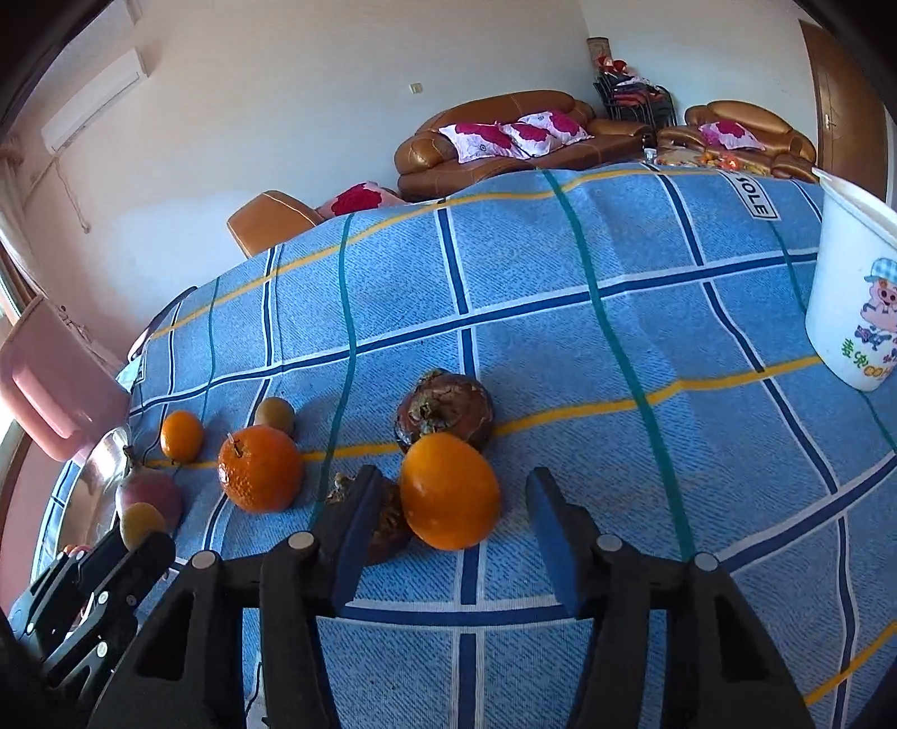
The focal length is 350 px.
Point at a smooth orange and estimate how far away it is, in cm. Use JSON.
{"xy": [449, 492], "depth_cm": 10.7}
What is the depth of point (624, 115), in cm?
228.8
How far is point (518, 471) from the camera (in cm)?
13.5
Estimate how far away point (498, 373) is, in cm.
17.1
